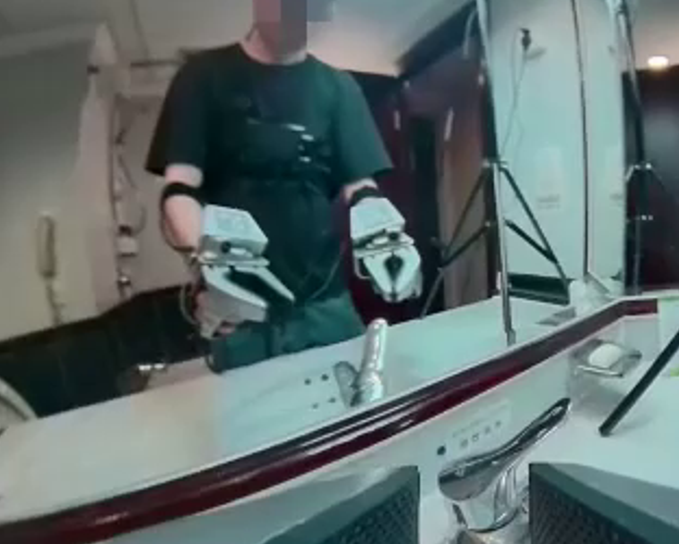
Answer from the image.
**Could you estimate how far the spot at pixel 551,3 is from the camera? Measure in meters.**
0.757 m

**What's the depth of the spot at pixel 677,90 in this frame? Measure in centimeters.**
47.3 cm

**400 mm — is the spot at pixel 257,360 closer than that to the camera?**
Nope

